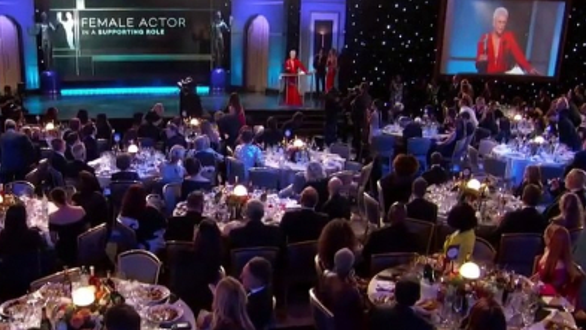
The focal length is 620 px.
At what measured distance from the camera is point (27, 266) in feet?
16.5

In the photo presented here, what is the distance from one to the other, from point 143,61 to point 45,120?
27.0 ft

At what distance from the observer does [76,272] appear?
15.6 feet

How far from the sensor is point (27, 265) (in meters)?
5.03

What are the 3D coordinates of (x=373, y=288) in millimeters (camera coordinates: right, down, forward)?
(629, 985, 5046)

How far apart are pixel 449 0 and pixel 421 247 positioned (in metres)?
13.2

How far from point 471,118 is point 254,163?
4.43m

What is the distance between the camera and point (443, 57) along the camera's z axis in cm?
1832

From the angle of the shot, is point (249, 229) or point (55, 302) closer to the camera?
point (55, 302)

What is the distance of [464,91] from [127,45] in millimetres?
11900

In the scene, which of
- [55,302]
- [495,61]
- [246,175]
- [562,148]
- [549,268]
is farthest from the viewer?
[495,61]

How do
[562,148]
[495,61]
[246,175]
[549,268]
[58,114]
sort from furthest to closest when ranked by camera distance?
[495,61] → [58,114] → [562,148] → [246,175] → [549,268]

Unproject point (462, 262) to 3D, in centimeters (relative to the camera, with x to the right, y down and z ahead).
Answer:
(139, 80, 534)

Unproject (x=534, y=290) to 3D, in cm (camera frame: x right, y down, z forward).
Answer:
(181, 95, 494)

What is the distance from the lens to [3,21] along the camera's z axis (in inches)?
741

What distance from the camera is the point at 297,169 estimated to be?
9291 mm

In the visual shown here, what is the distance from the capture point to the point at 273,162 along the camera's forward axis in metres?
9.47

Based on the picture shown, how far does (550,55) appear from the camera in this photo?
19433 mm

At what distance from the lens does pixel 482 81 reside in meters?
19.1

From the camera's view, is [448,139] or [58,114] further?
[58,114]

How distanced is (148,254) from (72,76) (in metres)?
16.8

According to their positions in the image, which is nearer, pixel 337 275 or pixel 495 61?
pixel 337 275

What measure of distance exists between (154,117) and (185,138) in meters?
0.64
